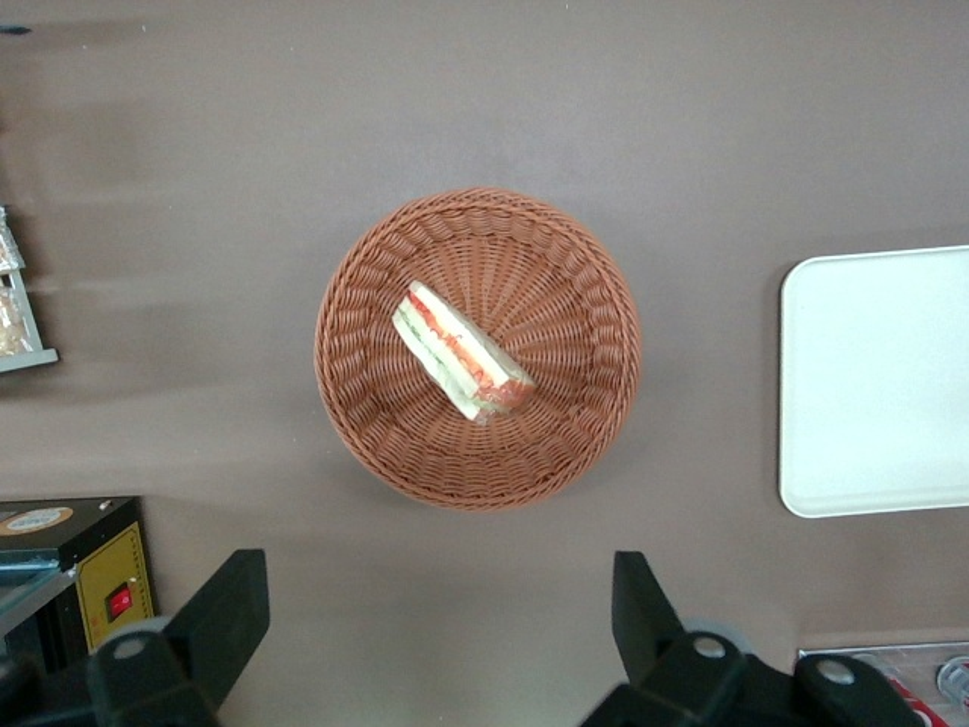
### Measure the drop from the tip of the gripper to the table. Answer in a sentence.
I'd estimate 42.4 centimeters.

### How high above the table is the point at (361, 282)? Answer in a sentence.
Its height is 3.9 centimeters.

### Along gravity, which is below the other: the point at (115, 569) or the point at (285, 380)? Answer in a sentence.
It's the point at (285, 380).

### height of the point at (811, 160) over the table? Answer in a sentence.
Its height is 0.0 centimeters.

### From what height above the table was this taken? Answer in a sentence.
It's 57.6 centimeters up.

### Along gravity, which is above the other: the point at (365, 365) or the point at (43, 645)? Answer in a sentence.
The point at (43, 645) is higher.

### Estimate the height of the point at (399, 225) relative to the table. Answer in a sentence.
It's 5.8 centimeters up.

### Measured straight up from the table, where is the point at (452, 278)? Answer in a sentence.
It's 1.5 centimeters up.

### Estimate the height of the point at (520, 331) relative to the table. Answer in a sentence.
Its height is 1.6 centimeters.

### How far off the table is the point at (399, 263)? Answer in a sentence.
It's 1.6 centimeters up.

